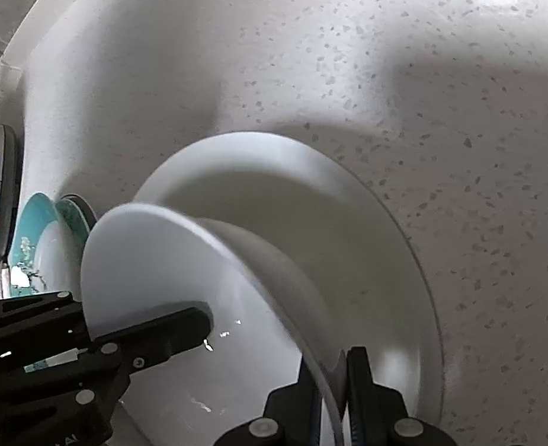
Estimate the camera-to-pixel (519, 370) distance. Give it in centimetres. Maybe 10.6 cm.
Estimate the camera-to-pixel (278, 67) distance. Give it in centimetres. Maybe 18.1 cm.
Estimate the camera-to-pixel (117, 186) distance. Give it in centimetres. Maybe 25.9 cm.
